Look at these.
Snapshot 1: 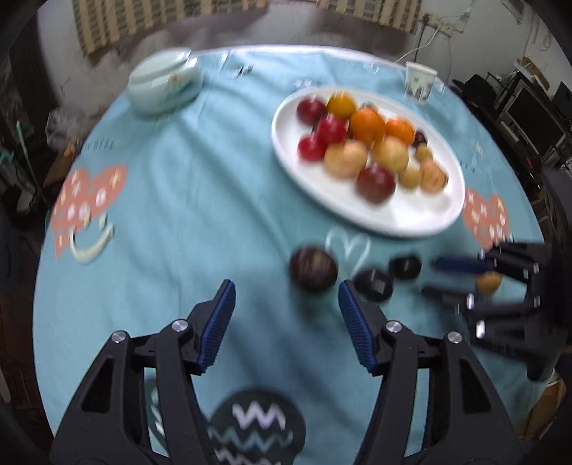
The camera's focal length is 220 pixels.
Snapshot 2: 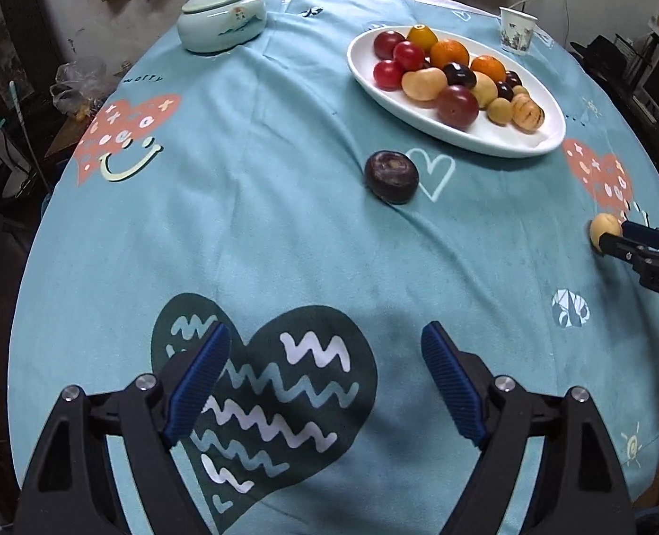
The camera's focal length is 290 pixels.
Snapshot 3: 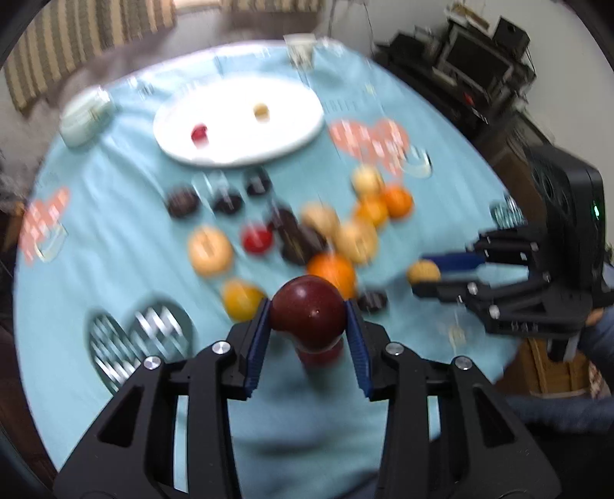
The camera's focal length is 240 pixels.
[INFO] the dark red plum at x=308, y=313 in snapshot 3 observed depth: 10 cm.
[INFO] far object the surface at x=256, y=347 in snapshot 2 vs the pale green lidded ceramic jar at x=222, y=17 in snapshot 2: The pale green lidded ceramic jar at x=222, y=17 in snapshot 2.
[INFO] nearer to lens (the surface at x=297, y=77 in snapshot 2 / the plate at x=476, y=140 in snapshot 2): The plate at x=476, y=140 in snapshot 2.
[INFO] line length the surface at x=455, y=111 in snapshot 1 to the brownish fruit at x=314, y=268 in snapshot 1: 54 cm.
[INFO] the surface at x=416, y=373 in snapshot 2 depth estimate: 16 cm.
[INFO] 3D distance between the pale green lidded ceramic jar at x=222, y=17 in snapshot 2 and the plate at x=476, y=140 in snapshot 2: 35 cm.
